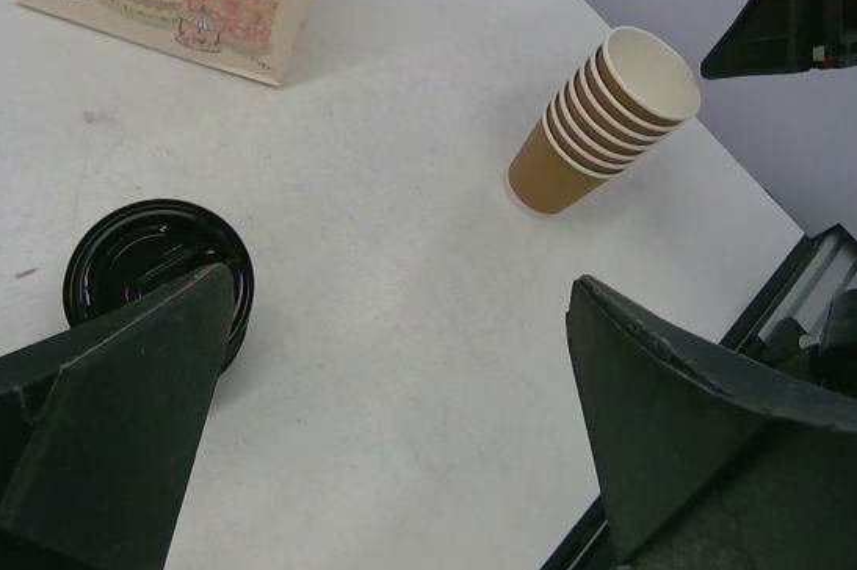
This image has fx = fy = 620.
Measure the sideways offset of the lid from the jaws. No need to be exact. Tell me briefly. It's 138 mm left.
Ignoring left-right and up-down, how far ahead of the fingers along the tool axis is the cup @ (549,182)? No need to be exact. Tell me briefly. Something like 276 mm.
State the lateral offset of the cup @ (549,182) with respect to the gripper tips. No need to be exact. Tell me briefly. Something like 113 mm right.
